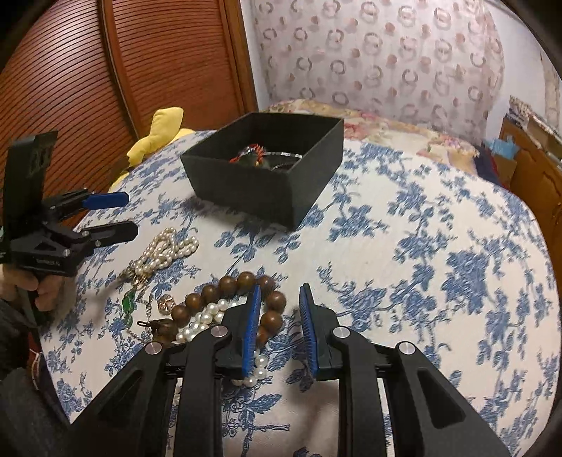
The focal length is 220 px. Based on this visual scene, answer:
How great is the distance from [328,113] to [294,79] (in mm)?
977

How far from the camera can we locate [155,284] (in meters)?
0.161

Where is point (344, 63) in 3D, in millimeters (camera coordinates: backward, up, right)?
(-1378, 1514, 566)

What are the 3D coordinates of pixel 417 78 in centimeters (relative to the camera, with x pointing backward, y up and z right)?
(-114.7, 131.8, 114.3)

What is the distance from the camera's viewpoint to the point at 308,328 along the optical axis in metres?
0.085

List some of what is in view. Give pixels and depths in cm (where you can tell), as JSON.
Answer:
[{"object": "brown wooden bead bracelet", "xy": [242, 299]}, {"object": "cream pearl necklace", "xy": [165, 251]}, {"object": "thin chain", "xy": [127, 305]}, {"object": "black open box", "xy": [267, 179], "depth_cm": 15.1}]

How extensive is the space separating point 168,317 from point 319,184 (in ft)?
0.564

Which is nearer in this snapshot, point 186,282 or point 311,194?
point 186,282

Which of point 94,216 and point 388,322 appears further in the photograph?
point 94,216

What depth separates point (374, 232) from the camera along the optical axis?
167mm

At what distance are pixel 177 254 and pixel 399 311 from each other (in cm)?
18.1

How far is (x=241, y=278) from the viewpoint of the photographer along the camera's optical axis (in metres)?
0.141

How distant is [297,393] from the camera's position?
3.87 inches

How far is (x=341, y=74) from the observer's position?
147.5 cm

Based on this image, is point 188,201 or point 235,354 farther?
point 188,201

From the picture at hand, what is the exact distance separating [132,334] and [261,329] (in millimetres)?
110

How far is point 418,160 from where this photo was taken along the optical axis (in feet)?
0.762

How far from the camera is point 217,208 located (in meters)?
0.215
